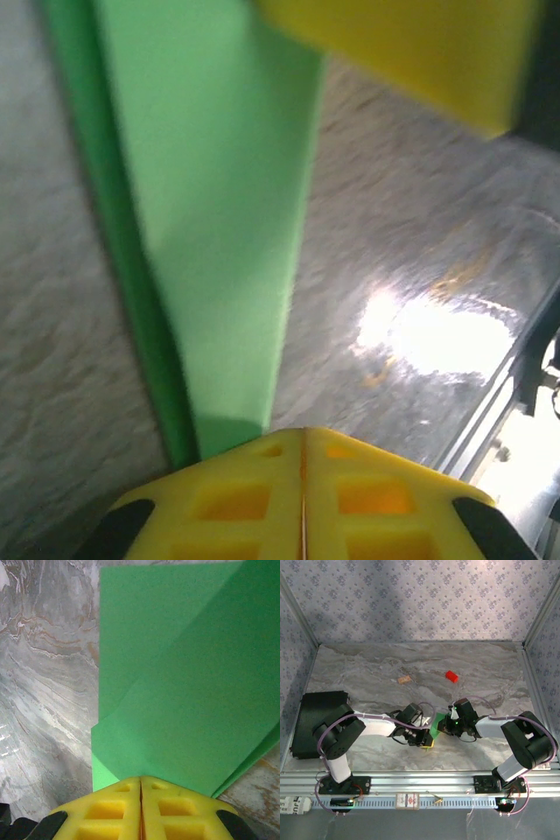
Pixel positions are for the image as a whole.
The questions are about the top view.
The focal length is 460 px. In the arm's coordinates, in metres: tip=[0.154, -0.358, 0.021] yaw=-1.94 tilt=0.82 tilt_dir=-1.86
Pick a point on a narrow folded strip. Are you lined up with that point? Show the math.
Narrow folded strip: pixel (208, 174)
Where the gripper would land, going straight down: (271, 433)
Offset right in the image ≈ -0.013 m
Offset up in the image ≈ 0.056 m
Image right, in the arm's axes = (cos(yaw), sin(yaw)) = (cos(-1.94), sin(-1.94)) = (-0.361, -0.933)
Image up, in the arm's axes = (-sin(yaw), cos(yaw)) = (0.933, -0.361)
Move = offset right · image right + offset up · image up = -0.013 · (-0.361, -0.933) + 0.056 · (0.933, -0.361) = (0.057, -0.008) m
Goal = tip + move = (0.154, -0.358) + (0.057, -0.008) = (0.211, -0.366) m
Length of the move = √(0.057² + (-0.008)²) = 0.058 m
Lined up (within 0.02 m)? 0.058 ≥ 0.02, so no
